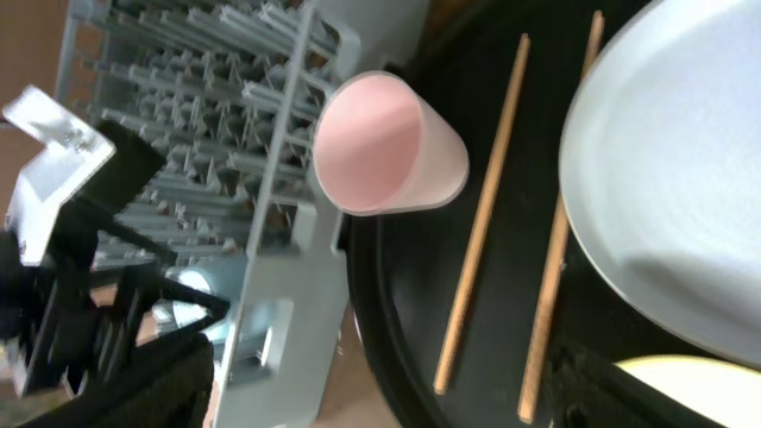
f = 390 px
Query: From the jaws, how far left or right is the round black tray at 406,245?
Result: 20 mm right
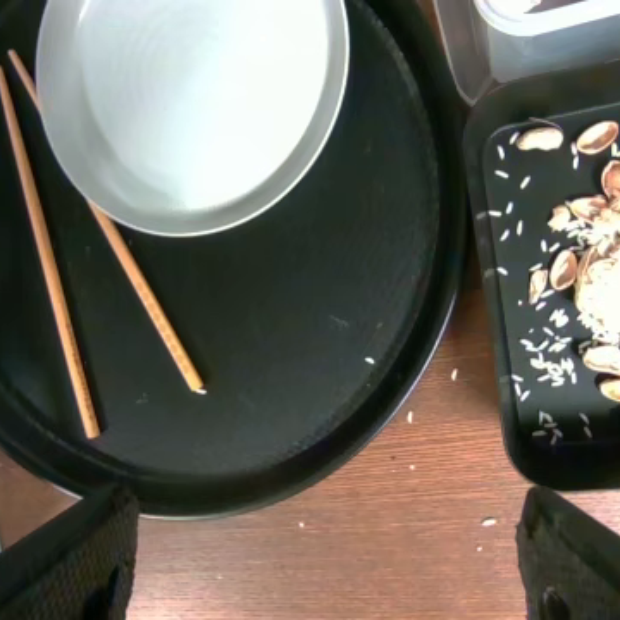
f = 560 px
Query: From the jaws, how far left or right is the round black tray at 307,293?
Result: 11 mm left
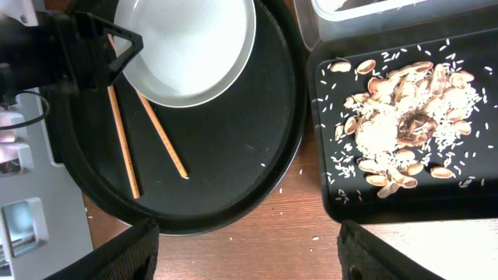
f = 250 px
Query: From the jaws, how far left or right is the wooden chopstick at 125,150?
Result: 170 mm left
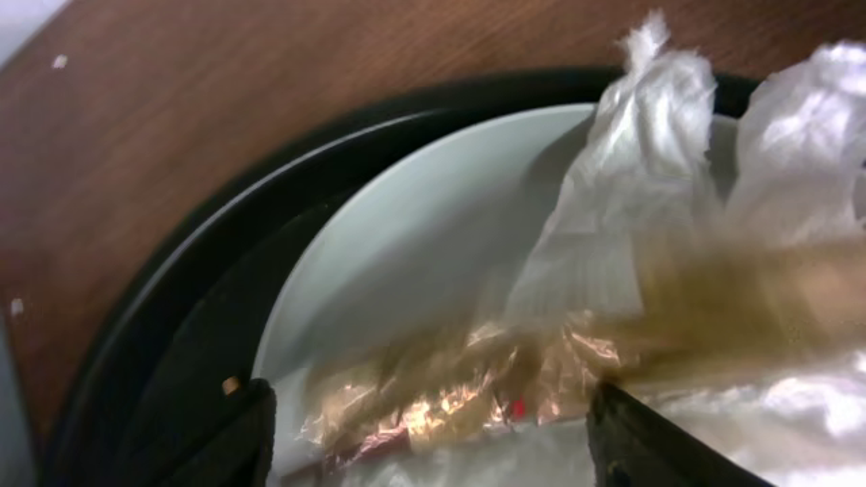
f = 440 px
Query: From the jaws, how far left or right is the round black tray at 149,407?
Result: 112 mm left
